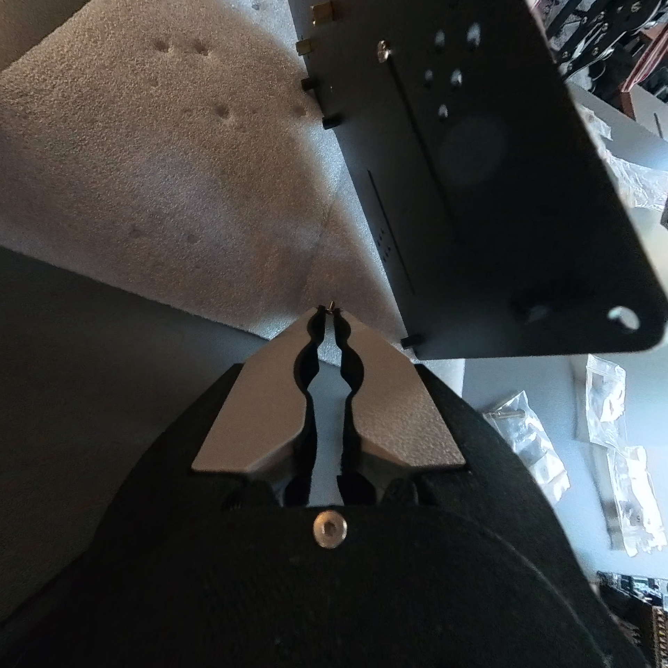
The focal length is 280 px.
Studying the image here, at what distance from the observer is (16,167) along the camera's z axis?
0.427ft

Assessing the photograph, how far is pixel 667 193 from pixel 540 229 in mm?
421

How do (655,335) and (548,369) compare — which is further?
(548,369)

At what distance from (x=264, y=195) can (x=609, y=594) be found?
0.277 m

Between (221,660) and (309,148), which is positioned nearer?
(221,660)

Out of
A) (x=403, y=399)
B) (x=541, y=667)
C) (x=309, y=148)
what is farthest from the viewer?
(x=309, y=148)

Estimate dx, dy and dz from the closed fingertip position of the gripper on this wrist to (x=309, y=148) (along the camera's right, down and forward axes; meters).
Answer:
(-0.015, -0.108, 0.031)

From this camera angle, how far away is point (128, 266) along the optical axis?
133mm

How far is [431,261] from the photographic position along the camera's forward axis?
10.1cm

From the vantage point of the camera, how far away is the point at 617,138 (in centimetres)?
32.0

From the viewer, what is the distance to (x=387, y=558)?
0.153 ft

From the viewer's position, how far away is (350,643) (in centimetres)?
3.8

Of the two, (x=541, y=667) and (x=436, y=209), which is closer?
(x=541, y=667)

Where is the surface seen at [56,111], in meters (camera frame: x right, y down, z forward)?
(-0.141, -0.113, 0.142)

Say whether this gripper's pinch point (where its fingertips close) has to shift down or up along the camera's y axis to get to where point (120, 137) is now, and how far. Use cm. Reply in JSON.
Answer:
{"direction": "up", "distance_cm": 9.1}

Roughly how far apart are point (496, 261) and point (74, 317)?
0.162 metres

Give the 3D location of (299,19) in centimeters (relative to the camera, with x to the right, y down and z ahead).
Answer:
(-2.1, -19.5, 17.4)

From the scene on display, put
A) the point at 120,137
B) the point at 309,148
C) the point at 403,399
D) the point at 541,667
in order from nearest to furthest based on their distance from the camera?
the point at 541,667 < the point at 403,399 < the point at 120,137 < the point at 309,148

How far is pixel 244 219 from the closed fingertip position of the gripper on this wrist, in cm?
7.1

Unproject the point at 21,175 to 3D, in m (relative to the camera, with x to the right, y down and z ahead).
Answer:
(-0.145, -0.073, 0.130)

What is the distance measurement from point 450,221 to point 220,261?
4.51 inches

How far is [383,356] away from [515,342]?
0.041 meters

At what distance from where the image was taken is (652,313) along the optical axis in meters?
0.039

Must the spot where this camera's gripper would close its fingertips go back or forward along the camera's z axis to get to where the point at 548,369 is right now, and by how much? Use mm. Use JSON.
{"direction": "forward", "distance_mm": 43}

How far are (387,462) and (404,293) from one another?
9.8 centimetres

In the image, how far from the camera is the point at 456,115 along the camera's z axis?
2.51 inches

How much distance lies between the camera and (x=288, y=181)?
0.564 feet
